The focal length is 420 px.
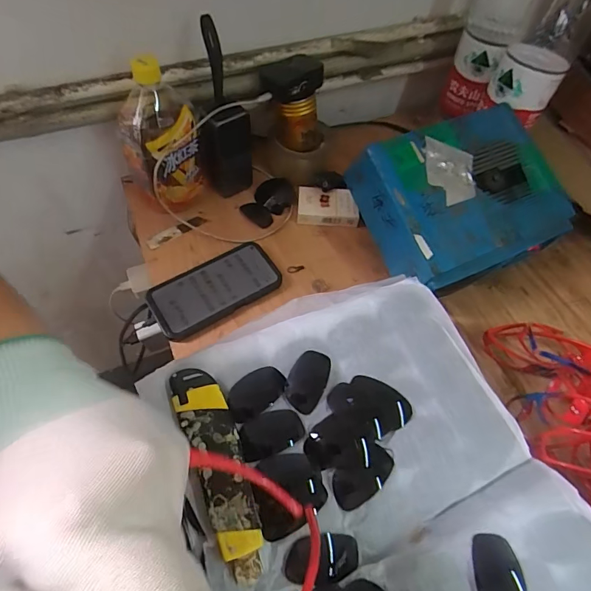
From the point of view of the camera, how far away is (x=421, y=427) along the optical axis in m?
0.353

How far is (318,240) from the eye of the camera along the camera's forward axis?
0.609 metres

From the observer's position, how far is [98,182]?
654 mm

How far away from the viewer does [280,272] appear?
0.573 m

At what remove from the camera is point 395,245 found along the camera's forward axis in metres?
0.508

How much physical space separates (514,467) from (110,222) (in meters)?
0.691

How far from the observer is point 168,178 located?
55.5 cm

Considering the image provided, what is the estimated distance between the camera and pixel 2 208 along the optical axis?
24.93 inches

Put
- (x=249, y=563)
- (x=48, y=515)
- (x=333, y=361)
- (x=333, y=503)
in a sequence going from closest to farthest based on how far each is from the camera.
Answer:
(x=48, y=515) → (x=249, y=563) → (x=333, y=503) → (x=333, y=361)

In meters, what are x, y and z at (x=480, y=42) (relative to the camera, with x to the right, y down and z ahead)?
(0.276, -0.378, 0.625)

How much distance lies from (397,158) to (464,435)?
32.7 centimetres

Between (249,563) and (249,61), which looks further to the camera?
(249,61)

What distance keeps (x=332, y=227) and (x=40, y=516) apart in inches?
21.20

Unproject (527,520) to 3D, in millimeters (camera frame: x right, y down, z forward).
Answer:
(176, 170, 317)

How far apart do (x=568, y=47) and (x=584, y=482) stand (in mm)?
539

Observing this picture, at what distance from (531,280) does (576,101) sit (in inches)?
13.17

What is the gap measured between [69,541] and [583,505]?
361 mm

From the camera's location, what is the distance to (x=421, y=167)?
0.511 metres

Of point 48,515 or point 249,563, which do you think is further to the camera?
point 249,563

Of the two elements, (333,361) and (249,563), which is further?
(333,361)

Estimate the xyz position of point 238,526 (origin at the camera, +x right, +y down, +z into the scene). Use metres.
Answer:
(-0.040, 0.163, 0.294)

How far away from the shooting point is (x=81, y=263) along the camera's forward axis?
2.532 feet

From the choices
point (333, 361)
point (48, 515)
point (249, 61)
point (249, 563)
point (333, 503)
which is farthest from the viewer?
point (249, 61)
